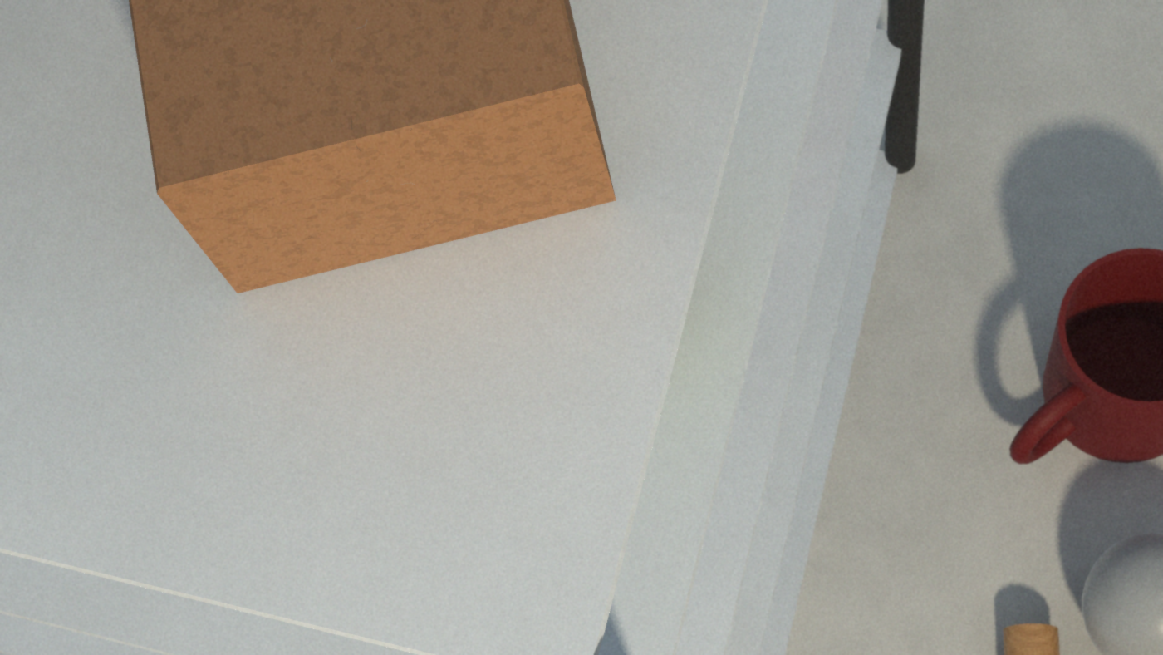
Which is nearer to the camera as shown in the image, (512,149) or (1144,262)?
(512,149)

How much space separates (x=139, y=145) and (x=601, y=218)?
118 millimetres

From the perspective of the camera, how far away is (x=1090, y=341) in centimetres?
100.8

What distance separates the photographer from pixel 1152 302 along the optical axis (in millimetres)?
983

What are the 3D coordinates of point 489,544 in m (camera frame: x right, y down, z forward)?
(-0.021, 0.049, 0.468)

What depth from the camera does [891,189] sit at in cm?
104.5

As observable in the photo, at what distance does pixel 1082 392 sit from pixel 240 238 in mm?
550

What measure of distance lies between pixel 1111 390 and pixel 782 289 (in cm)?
30.5

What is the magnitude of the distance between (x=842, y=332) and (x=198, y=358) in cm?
57.3

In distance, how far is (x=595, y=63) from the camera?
50.6 centimetres

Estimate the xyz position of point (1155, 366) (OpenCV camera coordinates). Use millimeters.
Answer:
(276, 19, 999)

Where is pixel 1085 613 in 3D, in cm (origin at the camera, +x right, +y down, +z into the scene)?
(22.6, 12.8, 93.0)

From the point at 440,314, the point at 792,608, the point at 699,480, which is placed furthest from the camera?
the point at 792,608

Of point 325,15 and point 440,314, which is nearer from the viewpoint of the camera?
point 325,15

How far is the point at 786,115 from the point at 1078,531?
1.368 ft

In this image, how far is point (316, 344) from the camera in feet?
1.609

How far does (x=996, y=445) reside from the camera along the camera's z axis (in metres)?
1.000

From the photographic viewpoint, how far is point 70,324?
19.70 inches

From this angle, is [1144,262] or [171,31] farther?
[1144,262]

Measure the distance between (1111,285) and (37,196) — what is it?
592 mm

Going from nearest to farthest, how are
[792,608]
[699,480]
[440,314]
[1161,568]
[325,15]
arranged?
[325,15], [440,314], [699,480], [1161,568], [792,608]

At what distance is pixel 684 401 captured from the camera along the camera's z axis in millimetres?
611

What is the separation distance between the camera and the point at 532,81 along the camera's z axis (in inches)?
17.20
